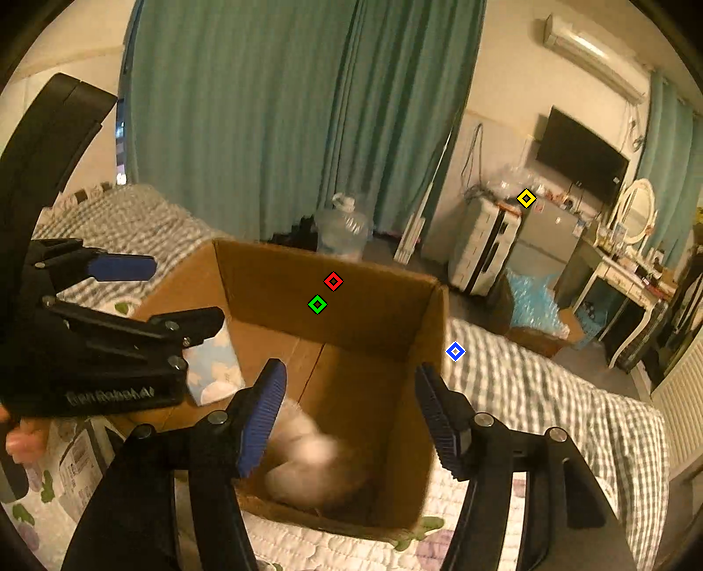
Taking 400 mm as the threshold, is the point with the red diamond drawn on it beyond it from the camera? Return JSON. {"estimate": false}
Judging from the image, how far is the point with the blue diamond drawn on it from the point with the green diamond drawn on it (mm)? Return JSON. {"estimate_mm": 177}
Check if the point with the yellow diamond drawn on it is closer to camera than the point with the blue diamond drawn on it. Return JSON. {"estimate": false}
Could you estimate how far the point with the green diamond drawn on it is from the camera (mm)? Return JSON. {"estimate_mm": 254}
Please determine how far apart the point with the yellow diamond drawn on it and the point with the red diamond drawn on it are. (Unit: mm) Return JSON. {"estimate_mm": 1518}
